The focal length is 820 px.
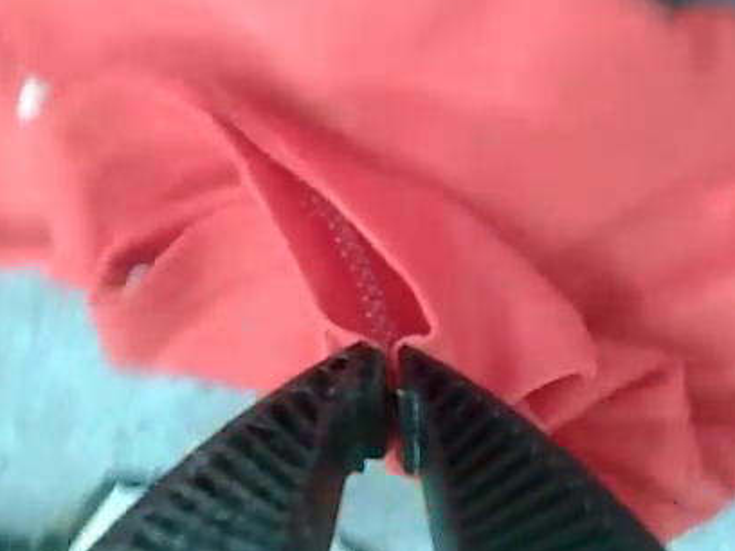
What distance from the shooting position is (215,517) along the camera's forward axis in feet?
0.31

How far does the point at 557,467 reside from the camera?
102 millimetres

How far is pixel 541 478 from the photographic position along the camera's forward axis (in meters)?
0.10

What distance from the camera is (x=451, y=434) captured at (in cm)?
11.0

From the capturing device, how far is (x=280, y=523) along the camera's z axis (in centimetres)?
9.3

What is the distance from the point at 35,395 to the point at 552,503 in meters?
0.17

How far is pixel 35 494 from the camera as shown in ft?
0.86

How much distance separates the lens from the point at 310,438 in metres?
0.11

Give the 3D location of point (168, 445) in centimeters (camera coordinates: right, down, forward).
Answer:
(-5.5, 4.7, 23.2)

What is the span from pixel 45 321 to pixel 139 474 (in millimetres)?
60

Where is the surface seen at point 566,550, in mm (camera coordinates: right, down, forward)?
(22, 30, 88)

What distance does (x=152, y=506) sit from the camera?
97 millimetres

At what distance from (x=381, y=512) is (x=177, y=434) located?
0.06m

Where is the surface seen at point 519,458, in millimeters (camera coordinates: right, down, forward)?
(19, 23, 104)

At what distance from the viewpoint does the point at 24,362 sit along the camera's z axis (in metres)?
0.22
